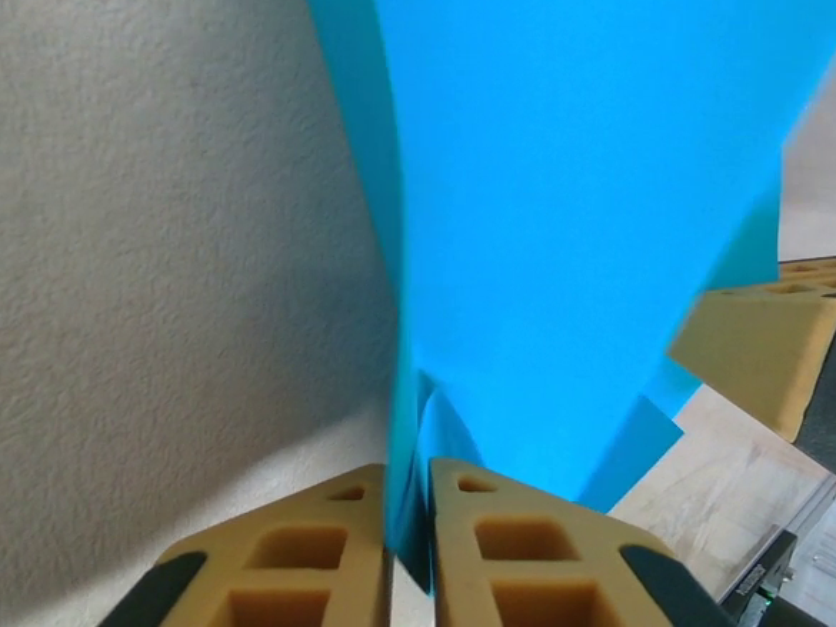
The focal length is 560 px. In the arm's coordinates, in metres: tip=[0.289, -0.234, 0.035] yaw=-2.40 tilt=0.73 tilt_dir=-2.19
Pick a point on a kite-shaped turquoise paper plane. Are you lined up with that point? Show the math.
Kite-shaped turquoise paper plane: at (580, 199)
Spot straight below the gripper: (340, 433)
Gap right in the picture ≈ 0.056 m
Gap up in the picture ≈ 0.042 m
Picture right, in the arm's axes = (cos(yaw), sin(yaw)) = (cos(-2.40), sin(-2.40)) = (-0.737, -0.675)
Picture up, in the arm's axes = (-sin(yaw), cos(yaw)) = (0.675, -0.737)
Move = gap right · picture right + gap up · picture up = 0.056 · (-0.737, -0.675) + 0.042 · (0.675, -0.737) = (-0.013, -0.069) m
Goal = tip + move = (0.289, -0.234) + (-0.013, -0.069) = (0.276, -0.303) m
Distance to move = √((-0.013)² + (-0.069)²) = 0.070 m
Lined up (within 0.02 m)? 0.070 ≥ 0.02, so no
